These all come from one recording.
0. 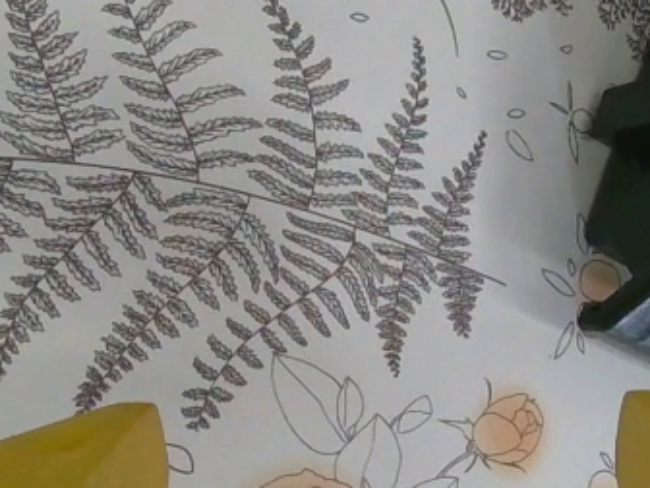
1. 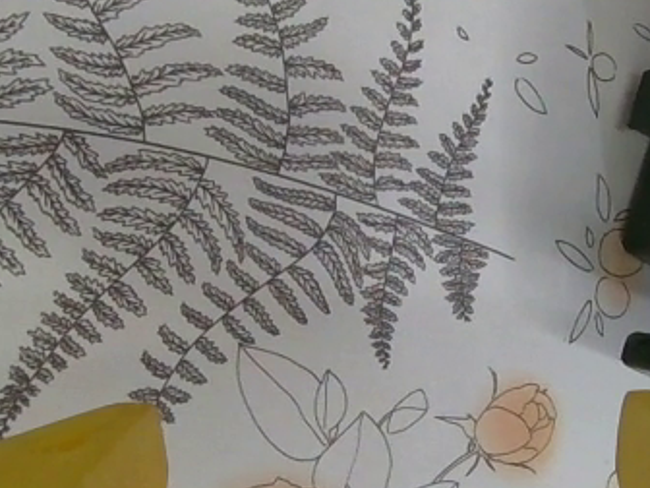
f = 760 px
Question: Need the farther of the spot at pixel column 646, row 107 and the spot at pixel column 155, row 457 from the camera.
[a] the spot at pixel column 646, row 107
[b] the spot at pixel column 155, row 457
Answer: [a]

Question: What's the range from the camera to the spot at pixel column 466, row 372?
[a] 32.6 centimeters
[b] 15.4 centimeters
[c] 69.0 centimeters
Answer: [b]

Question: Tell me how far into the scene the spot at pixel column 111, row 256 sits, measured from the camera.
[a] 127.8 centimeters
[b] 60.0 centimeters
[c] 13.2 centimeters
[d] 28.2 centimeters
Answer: [c]

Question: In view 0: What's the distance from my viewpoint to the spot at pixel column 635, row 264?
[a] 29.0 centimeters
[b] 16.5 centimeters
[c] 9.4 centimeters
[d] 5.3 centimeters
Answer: [b]

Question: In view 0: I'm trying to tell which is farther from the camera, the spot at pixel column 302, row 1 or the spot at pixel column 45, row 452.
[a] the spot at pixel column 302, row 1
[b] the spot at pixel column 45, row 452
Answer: [a]

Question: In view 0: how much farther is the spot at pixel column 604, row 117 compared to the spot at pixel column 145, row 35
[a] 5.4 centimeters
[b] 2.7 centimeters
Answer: [b]

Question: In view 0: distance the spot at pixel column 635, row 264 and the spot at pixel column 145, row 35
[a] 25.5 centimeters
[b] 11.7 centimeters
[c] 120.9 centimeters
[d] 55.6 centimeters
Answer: [b]

